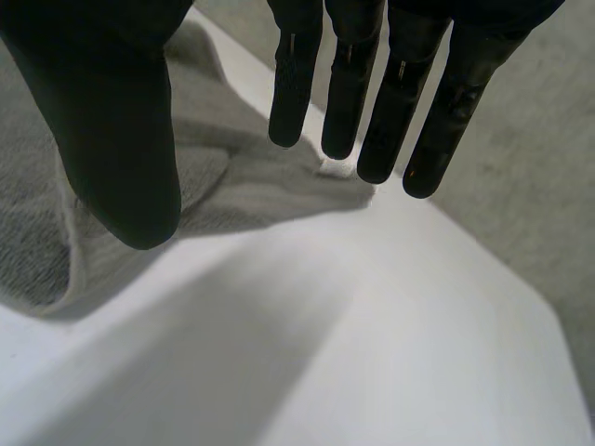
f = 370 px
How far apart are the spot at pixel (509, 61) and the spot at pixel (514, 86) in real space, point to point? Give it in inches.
My estimate is 1.5 in.
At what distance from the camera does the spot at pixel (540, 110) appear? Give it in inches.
The spot at pixel (540, 110) sits about 21.7 in away.
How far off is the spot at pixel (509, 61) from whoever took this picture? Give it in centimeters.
That's 54.8 cm.
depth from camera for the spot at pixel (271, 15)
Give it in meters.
0.696 m from the camera.
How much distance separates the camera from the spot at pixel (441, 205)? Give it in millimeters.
I'd estimate 654 mm.
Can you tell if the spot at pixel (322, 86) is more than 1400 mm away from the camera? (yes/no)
no
